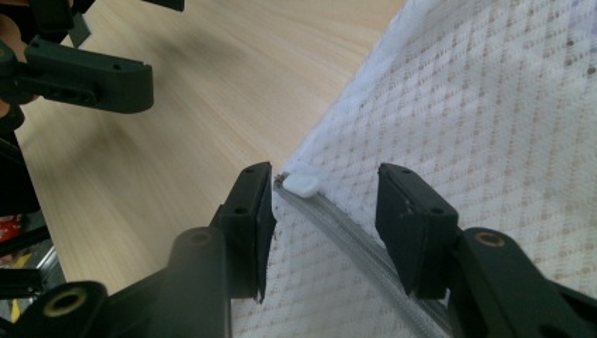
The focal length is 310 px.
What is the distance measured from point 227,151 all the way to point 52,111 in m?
0.206

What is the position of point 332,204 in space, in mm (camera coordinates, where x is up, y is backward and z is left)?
(-17, -141, -16)

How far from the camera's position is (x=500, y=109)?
0.387 ft

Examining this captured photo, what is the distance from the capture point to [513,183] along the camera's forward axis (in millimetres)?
111

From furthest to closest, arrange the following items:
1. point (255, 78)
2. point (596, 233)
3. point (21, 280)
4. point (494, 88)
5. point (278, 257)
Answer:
point (21, 280), point (255, 78), point (278, 257), point (494, 88), point (596, 233)

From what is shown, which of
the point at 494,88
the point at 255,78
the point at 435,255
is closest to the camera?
the point at 435,255

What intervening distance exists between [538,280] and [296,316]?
0.101 meters

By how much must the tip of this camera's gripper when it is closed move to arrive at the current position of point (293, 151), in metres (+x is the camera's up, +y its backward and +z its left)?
(0.015, -0.045, 0.011)

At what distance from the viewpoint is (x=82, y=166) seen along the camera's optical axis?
9.03 inches

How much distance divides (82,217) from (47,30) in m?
0.121

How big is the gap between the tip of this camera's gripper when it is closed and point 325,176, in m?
0.034

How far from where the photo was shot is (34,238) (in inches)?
45.96

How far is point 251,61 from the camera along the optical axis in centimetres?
18.7

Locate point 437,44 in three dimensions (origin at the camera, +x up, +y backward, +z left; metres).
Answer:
(0.056, -0.138, -0.063)

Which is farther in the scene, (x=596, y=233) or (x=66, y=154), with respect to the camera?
(x=66, y=154)

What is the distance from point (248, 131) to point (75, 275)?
0.153m

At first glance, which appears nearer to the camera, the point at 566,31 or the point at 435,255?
the point at 435,255

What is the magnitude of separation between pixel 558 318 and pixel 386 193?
0.047m

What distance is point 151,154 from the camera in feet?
0.662

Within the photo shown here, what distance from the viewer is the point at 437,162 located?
4.95 inches

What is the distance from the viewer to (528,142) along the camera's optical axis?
0.111 m

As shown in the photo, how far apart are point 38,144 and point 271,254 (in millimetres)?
250

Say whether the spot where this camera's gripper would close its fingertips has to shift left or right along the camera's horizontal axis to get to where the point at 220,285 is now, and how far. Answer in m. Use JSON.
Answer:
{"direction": "left", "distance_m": 0.023}

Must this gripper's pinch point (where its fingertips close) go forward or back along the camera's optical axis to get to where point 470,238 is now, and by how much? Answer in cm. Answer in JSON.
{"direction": "back", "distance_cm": 4.6}

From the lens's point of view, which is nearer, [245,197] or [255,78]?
[245,197]

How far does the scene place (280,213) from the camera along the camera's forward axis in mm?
150

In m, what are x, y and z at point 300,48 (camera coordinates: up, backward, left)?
(0.068, -0.173, -0.002)
